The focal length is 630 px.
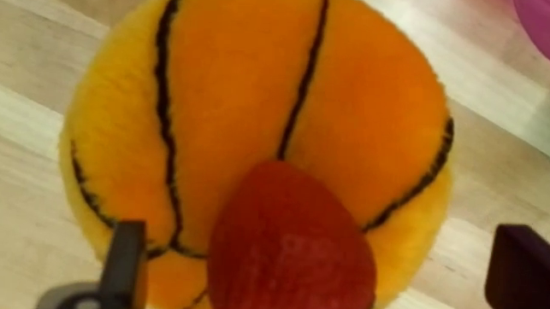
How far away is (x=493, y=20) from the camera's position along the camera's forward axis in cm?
30.5

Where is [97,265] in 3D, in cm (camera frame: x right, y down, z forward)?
(-10.4, 6.5, 35.6)

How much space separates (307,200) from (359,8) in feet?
0.26

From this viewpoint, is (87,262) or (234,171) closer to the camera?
(234,171)

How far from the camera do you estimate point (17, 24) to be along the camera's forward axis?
0.934 ft

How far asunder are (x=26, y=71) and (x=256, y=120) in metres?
0.17

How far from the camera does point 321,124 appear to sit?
0.18 m

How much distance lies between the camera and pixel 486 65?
0.32m

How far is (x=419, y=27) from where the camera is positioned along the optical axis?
0.30m

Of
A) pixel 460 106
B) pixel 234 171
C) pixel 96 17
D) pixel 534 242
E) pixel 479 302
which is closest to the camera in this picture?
pixel 534 242

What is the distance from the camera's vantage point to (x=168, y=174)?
0.18 m

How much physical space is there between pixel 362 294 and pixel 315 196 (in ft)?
0.09

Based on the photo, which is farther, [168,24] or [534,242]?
[168,24]

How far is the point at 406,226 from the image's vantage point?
0.637 ft

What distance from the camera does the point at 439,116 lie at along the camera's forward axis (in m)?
0.20

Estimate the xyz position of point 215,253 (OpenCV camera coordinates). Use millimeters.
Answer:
(-15, 25, 159)

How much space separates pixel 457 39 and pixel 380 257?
153 mm
